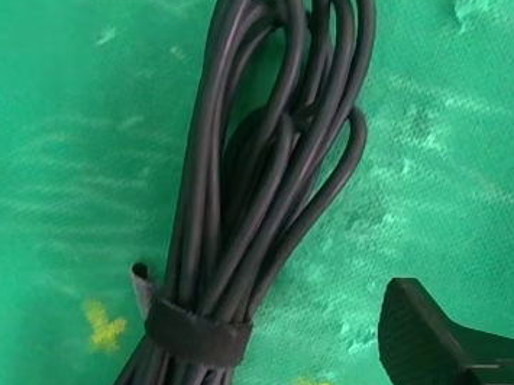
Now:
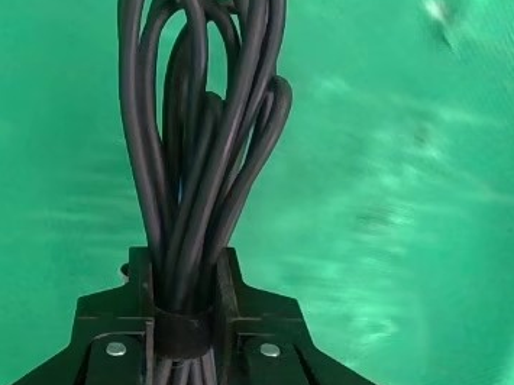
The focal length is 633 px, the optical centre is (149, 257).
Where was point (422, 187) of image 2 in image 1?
[419, 182]
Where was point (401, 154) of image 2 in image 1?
[399, 144]
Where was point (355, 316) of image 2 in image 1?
[340, 323]
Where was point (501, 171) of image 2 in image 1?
[509, 167]
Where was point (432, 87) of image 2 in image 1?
[436, 68]
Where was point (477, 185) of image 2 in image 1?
[481, 182]
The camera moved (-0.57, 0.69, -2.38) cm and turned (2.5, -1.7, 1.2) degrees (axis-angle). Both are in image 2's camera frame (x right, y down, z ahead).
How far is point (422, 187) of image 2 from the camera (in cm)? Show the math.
Same point in image 1: (419, 182)
Lens distortion: small
With the camera's turn undone = (419, 182) rotated by (-2.5, 1.7, -1.2) degrees = (439, 203)
Disparity in x = 439 − 422 = 17 px
Pixels from centre = 439 − 149 = 290 px
Depth = (focal length × move right − pixels from centre × move ahead) ÷ disparity = (633 × (-0.57) − 290 × (-2.38)) ÷ 17 = (-360.81 − (-690.2)) ÷ 17 = 329.39 ÷ 17 = 19.4 cm
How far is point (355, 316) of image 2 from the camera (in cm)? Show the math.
Same point in image 1: (340, 323)
Lens distortion: small
With the camera's turn undone = (340, 323) rotated by (-2.5, 1.7, -1.2) degrees = (363, 348)
Disparity in y = 348 − 316 = 32 px
Pixels from centre = 348 − 257 = 91 px
Depth = (focal length × move down − pixels from centre × move ahead) ÷ disparity = (633 × 0.69 − 91 × (-2.38)) ÷ 32 = (436.77 − (-216.58)) ÷ 32 = 653.35 ÷ 32 = 20.4 cm
